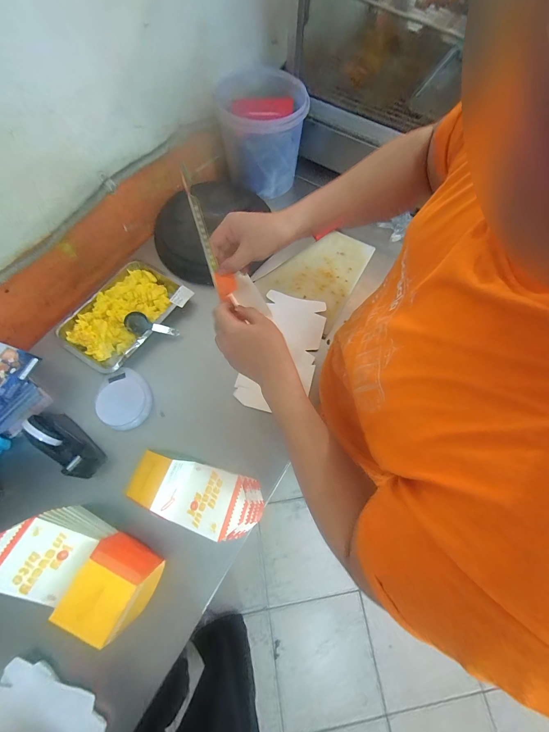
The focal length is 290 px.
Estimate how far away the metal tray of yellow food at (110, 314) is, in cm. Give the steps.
Edge pixels: (78, 357), (163, 274)
True size: about 31.0 cm
Apparent size = sqrt((163 - 78)^2 + (357 - 274)^2) = 119 px
Depth = focal length * true size / apparent size = 290 * 31.0 / 119 = 75.5 cm
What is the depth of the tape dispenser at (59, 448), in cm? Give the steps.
Edge pixels: (32, 415), (95, 473)
True size: about 18.3 cm
Apparent size = sqrt((95 - 32)^2 + (473 - 415)^2) = 86 px
Depth = focal length * true size / apparent size = 290 * 18.3 / 86 = 61.7 cm
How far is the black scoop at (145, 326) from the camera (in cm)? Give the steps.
Edge pixels: (128, 313), (176, 336)
True size: about 13.7 cm
Apparent size = sqrt((176 - 128)^2 + (336 - 313)^2) = 53 px
Depth = focal length * true size / apparent size = 290 * 13.7 / 53 = 75.0 cm
